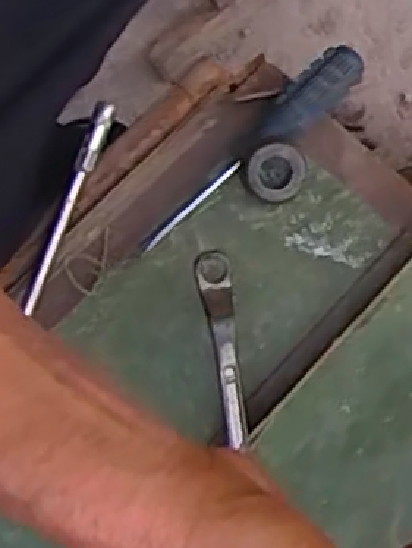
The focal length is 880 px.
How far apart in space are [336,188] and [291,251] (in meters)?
0.05

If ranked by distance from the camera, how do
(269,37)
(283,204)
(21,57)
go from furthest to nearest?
(269,37) > (283,204) > (21,57)

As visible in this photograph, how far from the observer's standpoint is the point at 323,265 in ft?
1.73

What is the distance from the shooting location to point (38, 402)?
288 mm

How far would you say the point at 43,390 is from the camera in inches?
11.47

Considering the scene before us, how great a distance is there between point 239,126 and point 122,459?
0.31m

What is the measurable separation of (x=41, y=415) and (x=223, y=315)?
22.3 cm

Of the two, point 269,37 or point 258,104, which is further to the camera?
point 269,37

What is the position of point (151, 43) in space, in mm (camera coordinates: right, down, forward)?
(-54, -229, 852)

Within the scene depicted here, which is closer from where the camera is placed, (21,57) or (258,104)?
(21,57)

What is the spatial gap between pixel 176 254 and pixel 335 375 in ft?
0.41

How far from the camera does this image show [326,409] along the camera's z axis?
51.3cm

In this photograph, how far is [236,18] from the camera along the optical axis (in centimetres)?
82.2

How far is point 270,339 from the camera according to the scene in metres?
0.53

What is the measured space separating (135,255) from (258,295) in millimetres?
83

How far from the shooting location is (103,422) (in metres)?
0.29

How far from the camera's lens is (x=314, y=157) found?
54.0 cm

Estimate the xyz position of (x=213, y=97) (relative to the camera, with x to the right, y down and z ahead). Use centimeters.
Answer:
(0.4, -11.1, 54.4)

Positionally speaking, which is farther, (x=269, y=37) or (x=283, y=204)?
(x=269, y=37)

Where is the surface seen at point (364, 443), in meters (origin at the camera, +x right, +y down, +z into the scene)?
(0.089, 0.093, 0.504)

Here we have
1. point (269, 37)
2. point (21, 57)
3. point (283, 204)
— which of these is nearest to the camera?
point (21, 57)

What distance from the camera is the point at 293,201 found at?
538 millimetres

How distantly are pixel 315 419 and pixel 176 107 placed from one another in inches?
8.13
